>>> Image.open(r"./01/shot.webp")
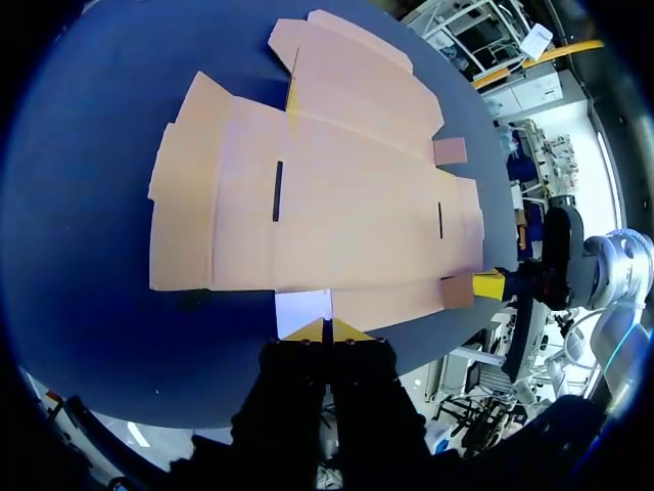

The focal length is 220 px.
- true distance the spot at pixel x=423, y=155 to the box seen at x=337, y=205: 5.7 in.
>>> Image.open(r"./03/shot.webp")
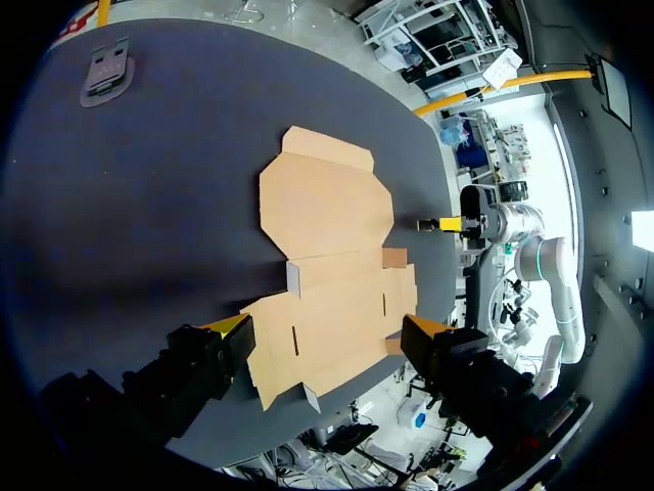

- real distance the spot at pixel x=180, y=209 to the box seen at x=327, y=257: 7.8 in.
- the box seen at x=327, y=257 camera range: 11.7 in.
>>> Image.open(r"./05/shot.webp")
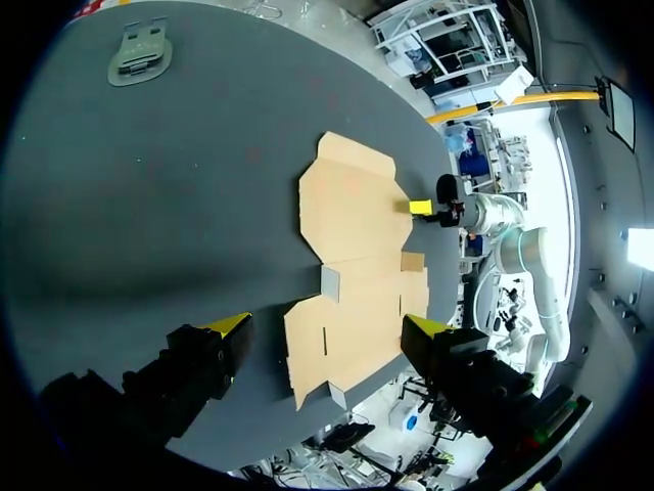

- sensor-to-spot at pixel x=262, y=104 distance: 8.5 in.
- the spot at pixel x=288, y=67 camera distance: 9.4 in.
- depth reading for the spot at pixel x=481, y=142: 127.3 in.
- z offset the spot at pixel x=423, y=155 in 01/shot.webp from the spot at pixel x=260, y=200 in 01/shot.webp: 3.5 in.
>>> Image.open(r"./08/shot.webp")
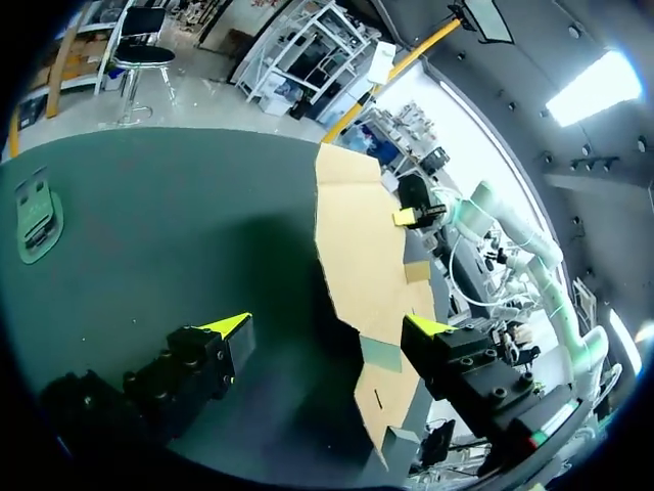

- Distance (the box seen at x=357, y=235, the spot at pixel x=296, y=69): 125.3 in.
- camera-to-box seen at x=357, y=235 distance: 10.0 in.
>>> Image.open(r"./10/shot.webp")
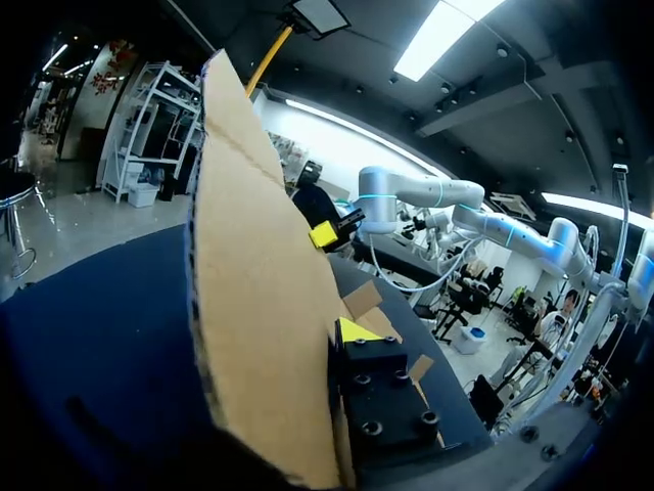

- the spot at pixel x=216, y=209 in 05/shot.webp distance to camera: 7.3 in.
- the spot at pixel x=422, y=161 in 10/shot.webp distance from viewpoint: 178.7 in.
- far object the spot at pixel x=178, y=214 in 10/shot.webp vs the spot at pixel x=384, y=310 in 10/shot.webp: The spot at pixel x=178, y=214 in 10/shot.webp.
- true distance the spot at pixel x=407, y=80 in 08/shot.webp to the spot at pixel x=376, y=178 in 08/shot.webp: 198.2 in.
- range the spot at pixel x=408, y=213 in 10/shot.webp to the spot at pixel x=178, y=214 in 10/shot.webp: 112.2 in.
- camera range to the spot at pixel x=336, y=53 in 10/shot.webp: 106.3 in.
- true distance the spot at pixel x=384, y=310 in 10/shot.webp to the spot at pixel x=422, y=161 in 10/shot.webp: 196.0 in.
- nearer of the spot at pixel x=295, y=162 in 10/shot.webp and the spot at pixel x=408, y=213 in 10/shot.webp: The spot at pixel x=408, y=213 in 10/shot.webp.
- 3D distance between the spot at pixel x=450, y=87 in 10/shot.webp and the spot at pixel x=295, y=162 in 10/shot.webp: 140.4 in.
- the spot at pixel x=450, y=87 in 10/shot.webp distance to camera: 91.5 in.
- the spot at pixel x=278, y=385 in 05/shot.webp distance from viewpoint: 8.6 in.
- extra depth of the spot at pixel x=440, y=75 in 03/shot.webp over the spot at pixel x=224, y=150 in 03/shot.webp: 87.8 in.
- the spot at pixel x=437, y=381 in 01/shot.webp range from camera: 55.4 in.
